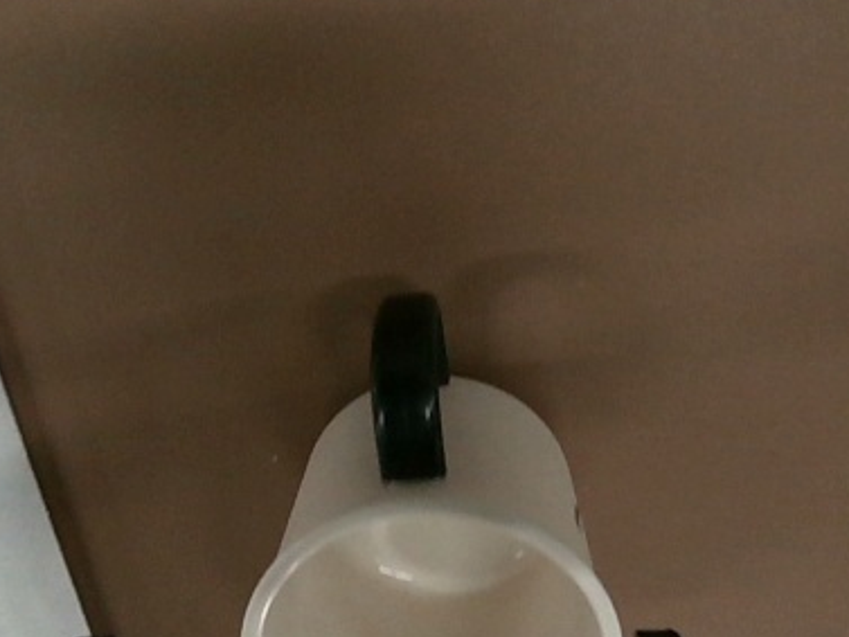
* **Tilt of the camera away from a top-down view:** 21°
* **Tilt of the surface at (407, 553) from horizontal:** 4°
